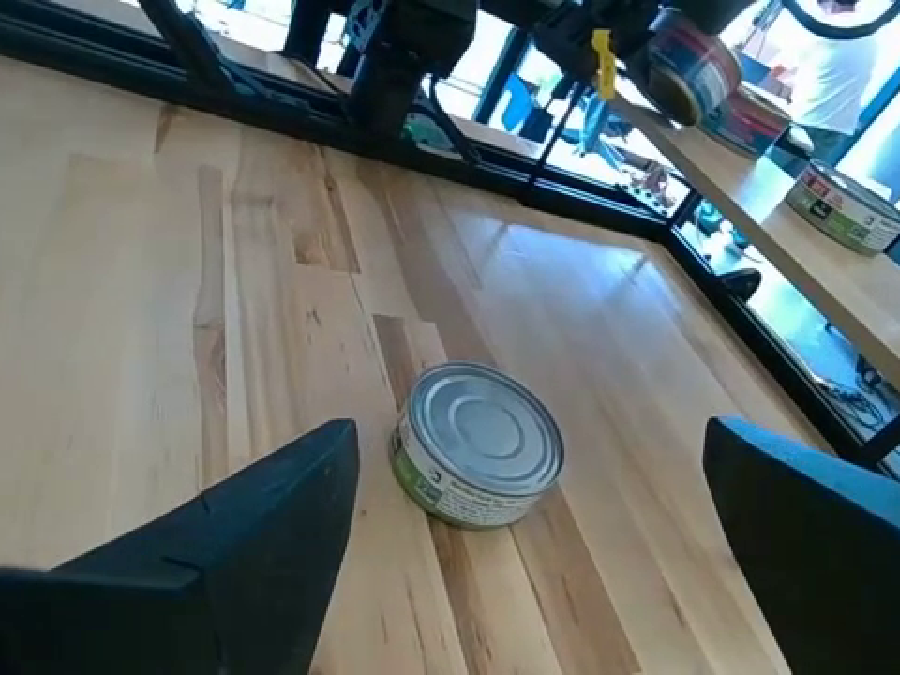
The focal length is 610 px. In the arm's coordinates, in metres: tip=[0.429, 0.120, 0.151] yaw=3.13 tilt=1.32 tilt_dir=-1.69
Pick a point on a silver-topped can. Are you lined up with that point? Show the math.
Silver-topped can: at (479, 447)
Where the gripper would land if lowered vertically: below the image
Offset right in the image ≈ 0.042 m
Offset up in the image ≈ 0.126 m
Image right, in the arm's axes = (cos(yaw), sin(yaw)) = (cos(3.13), sin(3.13)) = (-1.000, 0.012)
Image up, in the arm's axes = (-sin(yaw), cos(yaw)) = (-0.012, -1.000)
Move = offset right * image right + offset up * image up = 0.042 * (-1.000, 0.012) + 0.126 * (-0.012, -1.000) = (-0.044, -0.125) m
Target = tip + move = (0.429, 0.120) + (-0.044, -0.125) = (0.385, -0.005) m
Distance to move = sqrt((-0.044)^2 + (-0.125)^2) = 0.133 m
Lined up (within 0.02 m)? 0.133 >= 0.02, so no
